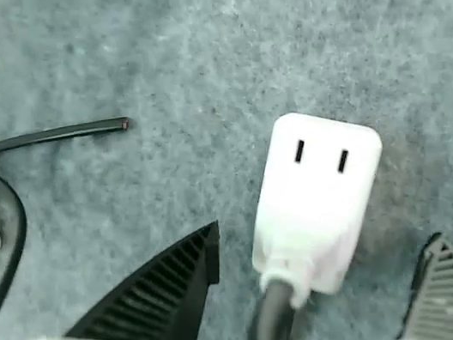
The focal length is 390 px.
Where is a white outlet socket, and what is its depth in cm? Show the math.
Location: (315, 196)
Edges: (293, 307), (331, 119)
Span in the image = sqrt((331 - 293)**2 + (307 - 119)**2) = 192 px
Real span ~ 5.6 cm
Depth = focal length * real span / span in the image = 390 * 5.6 / 192 = 11.4 cm
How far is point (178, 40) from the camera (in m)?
0.14
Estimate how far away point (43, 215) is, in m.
0.17
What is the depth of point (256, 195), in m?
0.13
